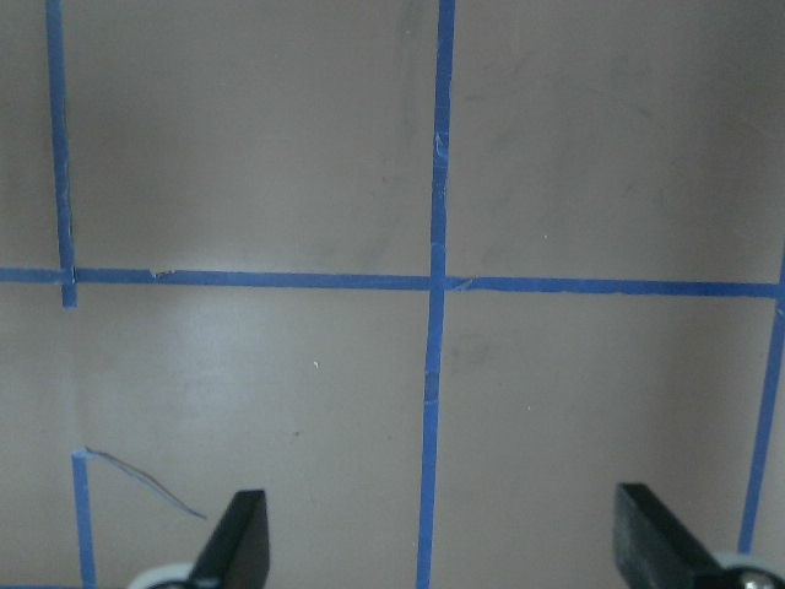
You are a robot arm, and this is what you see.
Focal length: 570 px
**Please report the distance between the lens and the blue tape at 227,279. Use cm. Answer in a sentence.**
From the lens, the blue tape at 227,279 is about 38.2 cm away.

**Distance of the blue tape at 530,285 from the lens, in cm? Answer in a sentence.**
Along the camera's viewing axis, the blue tape at 530,285 is 38.5 cm out.

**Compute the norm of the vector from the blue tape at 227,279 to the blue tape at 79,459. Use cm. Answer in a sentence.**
From the blue tape at 227,279 to the blue tape at 79,459 it is 17.0 cm.

